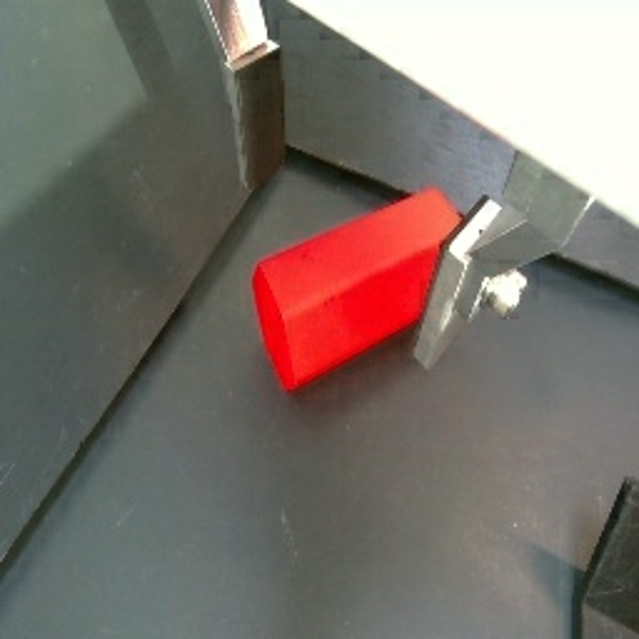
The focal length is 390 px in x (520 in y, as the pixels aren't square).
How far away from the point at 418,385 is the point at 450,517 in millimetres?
51

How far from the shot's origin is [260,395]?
0.193 m

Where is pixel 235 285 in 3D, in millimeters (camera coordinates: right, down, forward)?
(-44, -16, 226)

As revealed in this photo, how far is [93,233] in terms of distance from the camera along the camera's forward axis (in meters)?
0.179

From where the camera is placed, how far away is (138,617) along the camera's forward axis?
0.146 meters

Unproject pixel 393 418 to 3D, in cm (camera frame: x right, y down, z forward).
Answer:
(4.0, 3.5, 19.1)

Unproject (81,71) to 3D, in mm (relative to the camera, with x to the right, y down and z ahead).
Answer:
(-108, -88, 181)

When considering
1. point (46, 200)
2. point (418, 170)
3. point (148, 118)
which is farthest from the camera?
point (418, 170)

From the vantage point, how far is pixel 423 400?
0.197 meters

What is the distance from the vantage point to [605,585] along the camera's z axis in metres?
0.148

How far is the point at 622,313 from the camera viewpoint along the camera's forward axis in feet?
0.762

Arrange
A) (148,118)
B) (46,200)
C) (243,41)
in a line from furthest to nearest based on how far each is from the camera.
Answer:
1. (148,118)
2. (46,200)
3. (243,41)

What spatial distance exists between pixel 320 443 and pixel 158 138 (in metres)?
0.146

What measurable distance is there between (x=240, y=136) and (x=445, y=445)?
13.8cm

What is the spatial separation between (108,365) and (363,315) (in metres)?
0.118

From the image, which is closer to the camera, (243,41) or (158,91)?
(243,41)

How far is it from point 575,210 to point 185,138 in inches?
7.70

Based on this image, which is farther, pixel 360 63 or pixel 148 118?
pixel 360 63

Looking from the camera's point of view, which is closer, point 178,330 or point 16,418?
point 16,418

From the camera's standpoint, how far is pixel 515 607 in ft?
0.507

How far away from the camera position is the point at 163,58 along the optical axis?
212mm

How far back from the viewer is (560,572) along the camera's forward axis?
16.2 centimetres

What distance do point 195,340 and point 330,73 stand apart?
166 millimetres
